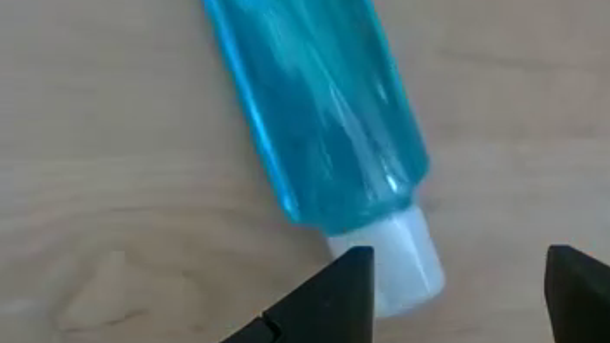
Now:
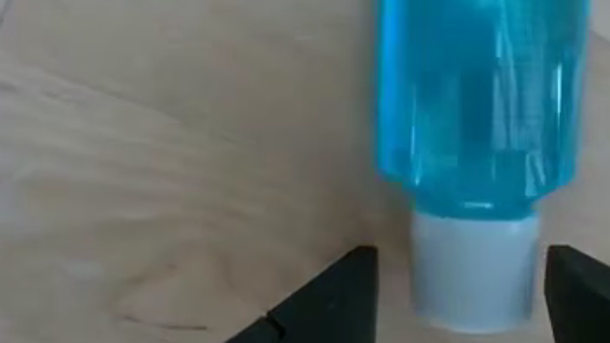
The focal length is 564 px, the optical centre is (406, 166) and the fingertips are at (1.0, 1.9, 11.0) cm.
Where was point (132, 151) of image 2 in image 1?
[24, 197]
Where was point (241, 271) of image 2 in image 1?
[156, 255]
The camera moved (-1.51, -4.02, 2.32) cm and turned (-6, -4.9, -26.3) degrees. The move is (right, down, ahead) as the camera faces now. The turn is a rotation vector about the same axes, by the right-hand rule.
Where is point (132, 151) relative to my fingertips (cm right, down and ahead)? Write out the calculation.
Same point in image 1: (24, 197)
Lens distortion: small
With the camera's turn undone = (24, 197) rotated by (6, 4.9, 26.3) degrees = (122, -16)
Disparity in y = -16 − 151 = -167 px
Pixels from centre = -16 − 166 = -182 px
Depth = (focal length × move down − pixels from centre × move ahead) ÷ disparity = (564 × (-4.02) − (-182) × 2.32) ÷ (-167) = (-2267.28 − (-422.24)) ÷ (-167) = -1845.04 ÷ (-167) = 11.0 cm
Right of the camera = (x − centre x) × depth ÷ focal length = (132 − 406) × 11.0 ÷ 564 = -5.3 cm
Down from the camera = (y − centre y) × depth ÷ focal length = (151 − 166) × 11.0 ÷ 564 = -0.3 cm
Offset = (right, down, depth) − fingertips = (-5.3, -0.3, 11.0) − (1.0, 1.9, 11.0) = (-6.3, -2.2, 0.0) cm
Between the fingers? no
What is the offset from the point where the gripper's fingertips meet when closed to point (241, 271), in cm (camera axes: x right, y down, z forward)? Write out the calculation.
Same point in image 1: (156, 255)
Lens distortion: small
With the camera's turn undone = (156, 255) rotated by (6, 4.9, 26.3) degrees = (211, 91)
Disparity in y = 91 − 271 = -180 px
Pixels from centre = 91 − 166 = -75 px
Depth = (focal length × move down − pixels from centre × move ahead) ÷ disparity = (564 × (-4.02) − (-75) × 2.32) ÷ (-180) = (-2267.28 − (-174)) ÷ (-180) = -2093.28 ÷ (-180) = 11.6 cm
Right of the camera = (x − centre x) × depth ÷ focal length = (241 − 406) × 11.6 ÷ 564 = -3.4 cm
Down from the camera = (y − centre y) × depth ÷ focal length = (271 − 166) × 11.6 ÷ 564 = 2.2 cm
Offset = (right, down, depth) − fingertips = (-3.4, 2.2, 11.6) − (1.0, 1.9, 11.0) = (-4.4, 0.3, 0.6) cm
Between the fingers? maybe
